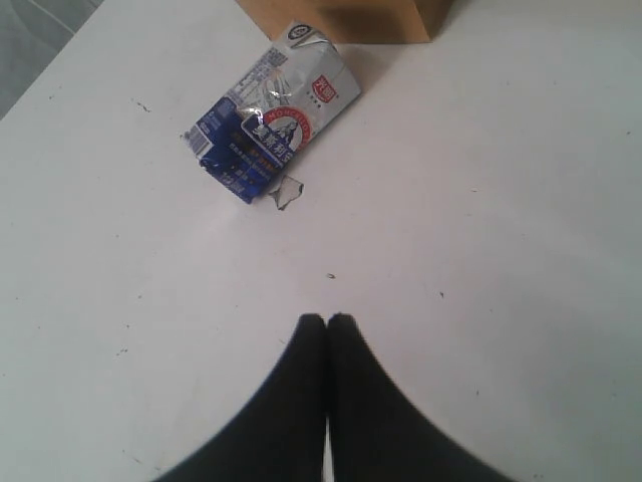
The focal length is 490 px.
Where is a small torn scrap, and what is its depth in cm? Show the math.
Location: (291, 190)
Edges: (276, 204), (296, 181)
Size in pixels = sqrt((296 - 276)**2 + (204 - 181)**2) = 30 px
Real size ~ 1.8 cm
Distance = focal length * real size / size in pixels = 490 * 1.8 / 30 = 29.4 cm
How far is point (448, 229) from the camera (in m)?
0.22
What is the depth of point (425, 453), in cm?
6.5
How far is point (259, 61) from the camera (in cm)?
27.6
